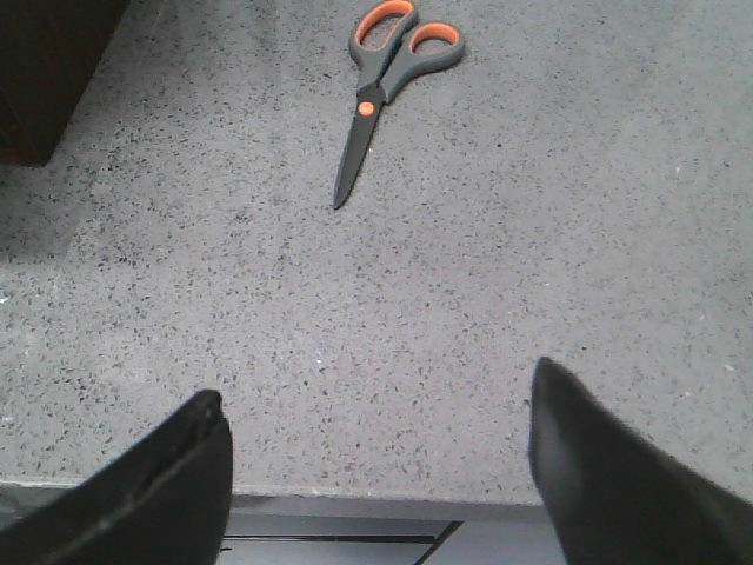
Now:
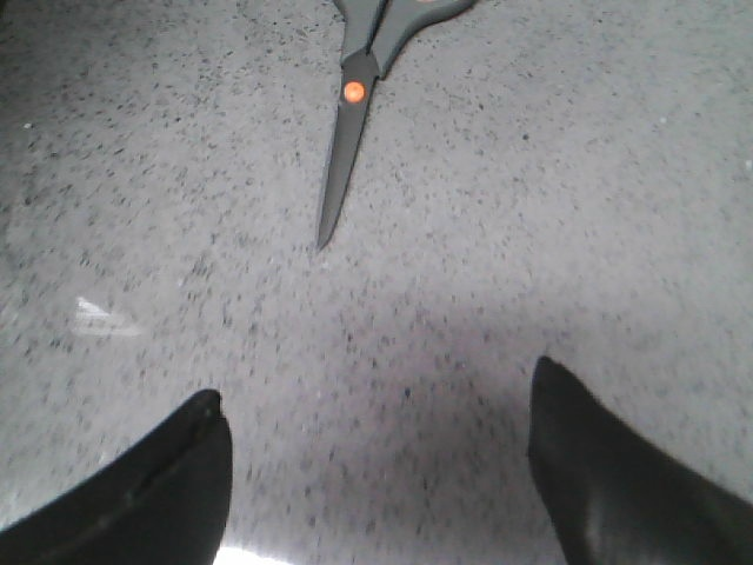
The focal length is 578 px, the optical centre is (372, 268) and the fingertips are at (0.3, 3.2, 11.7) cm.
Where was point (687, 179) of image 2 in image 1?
[629, 177]
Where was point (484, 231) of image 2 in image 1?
[467, 203]
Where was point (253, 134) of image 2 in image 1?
[287, 134]
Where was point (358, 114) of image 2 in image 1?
[369, 123]
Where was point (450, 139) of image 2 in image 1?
[440, 144]
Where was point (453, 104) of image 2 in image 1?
[442, 123]
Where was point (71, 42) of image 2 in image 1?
[153, 74]
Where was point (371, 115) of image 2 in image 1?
[379, 127]
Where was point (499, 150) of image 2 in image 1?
[478, 152]
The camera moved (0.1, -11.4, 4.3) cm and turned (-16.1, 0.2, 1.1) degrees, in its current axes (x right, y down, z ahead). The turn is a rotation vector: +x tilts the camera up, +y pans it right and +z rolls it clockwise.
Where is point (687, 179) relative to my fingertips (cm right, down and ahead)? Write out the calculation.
Match in image 1: (629, 177)
Lens distortion: small
Without the rotation = (629, 177) rotated by (16.1, -0.2, -1.1) degrees = (646, -7)
Parallax in y = -7 - 179 = -186 px
Pixels from centre = -7 - 268 = -275 px
Depth = (focal length × move down - pixels from centre × move ahead) / parallax = (578 × (-11.4) - (-275) × 4.3) / (-186) = (-6589.2 - (-1182.5)) / (-186) = -5406.7 / (-186) = 29.1 cm
Right of the camera ≈ 15.7 cm
Down from the camera ≈ -4.4 cm
Offset = (right, down, depth) - fingertips = (15.7, -4.4, 29.1) - (0.3, 3.2, 11.7) = (15.4, -7.6, 17.4) cm
If I closed now, would that point be between the fingertips? no
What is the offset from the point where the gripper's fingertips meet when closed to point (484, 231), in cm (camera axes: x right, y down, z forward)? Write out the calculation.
Match in image 1: (467, 203)
Lens distortion: small
Without the rotation = (467, 203) rotated by (16.1, -0.2, -1.1) degrees = (469, 26)
Parallax in y = 26 - 231 = -205 px
Pixels from centre = 26 - 268 = -242 px
Depth = (focal length × move down - pixels from centre × move ahead) / parallax = (578 × (-11.4) - (-242) × 4.3) / (-205) = (-6589.2 - (-1040.6)) / (-205) = -5548.6 / (-205) = 27.1 cm
Right of the camera = (x - centre x) × depth / focal length = (484 - 372) × 27.1 / 578 = 5.3 cm
Down from the camera = (y - centre y) × depth / focal length = (231 - 268) × 27.1 / 578 = -1.7 cm
Offset = (right, down, depth) - fingertips = (5.3, -1.7, 27.1) - (0.3, 3.2, 11.7) = (5.0, -4.9, 15.4) cm
If I closed now, would that point be between the fingertips? no
